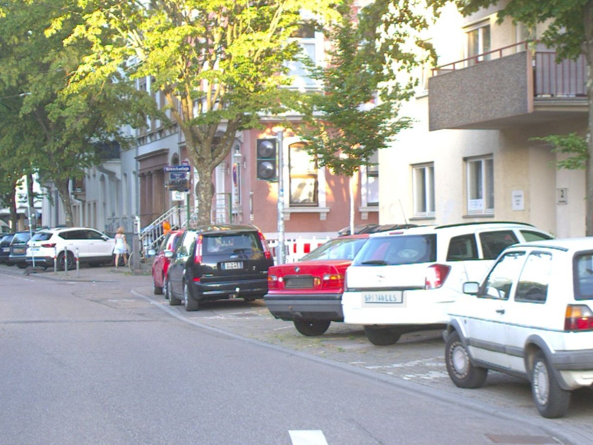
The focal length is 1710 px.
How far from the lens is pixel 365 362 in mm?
19848

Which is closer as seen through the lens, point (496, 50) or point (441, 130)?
point (496, 50)

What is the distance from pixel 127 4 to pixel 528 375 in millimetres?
32018

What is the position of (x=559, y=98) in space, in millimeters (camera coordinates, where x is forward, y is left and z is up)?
(32386, -4942, 2302)

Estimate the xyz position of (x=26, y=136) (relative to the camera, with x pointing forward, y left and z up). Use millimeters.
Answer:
(66522, 10508, 3329)

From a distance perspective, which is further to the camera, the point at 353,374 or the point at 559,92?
the point at 559,92

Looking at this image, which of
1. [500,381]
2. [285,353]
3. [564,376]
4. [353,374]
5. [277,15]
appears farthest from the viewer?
[277,15]

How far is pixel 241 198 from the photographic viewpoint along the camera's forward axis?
176 ft

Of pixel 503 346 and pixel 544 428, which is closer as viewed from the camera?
pixel 544 428

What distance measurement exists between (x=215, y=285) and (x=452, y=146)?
8.90 meters

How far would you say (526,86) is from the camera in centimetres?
3019

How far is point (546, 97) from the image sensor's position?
1163 inches

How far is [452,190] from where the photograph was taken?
126ft

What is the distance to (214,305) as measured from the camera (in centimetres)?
3170

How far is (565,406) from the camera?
1374 centimetres

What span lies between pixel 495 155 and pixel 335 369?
56.9 feet

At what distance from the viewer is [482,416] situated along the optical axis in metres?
14.7

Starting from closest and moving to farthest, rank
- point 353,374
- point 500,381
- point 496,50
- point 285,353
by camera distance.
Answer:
point 500,381 < point 353,374 < point 285,353 < point 496,50

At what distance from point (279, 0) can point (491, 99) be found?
14480 mm

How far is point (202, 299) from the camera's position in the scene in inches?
1263

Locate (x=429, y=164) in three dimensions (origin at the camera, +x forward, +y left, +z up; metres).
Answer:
(40.07, -3.09, 1.35)

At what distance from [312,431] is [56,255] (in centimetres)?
5218

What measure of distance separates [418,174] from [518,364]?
1022 inches
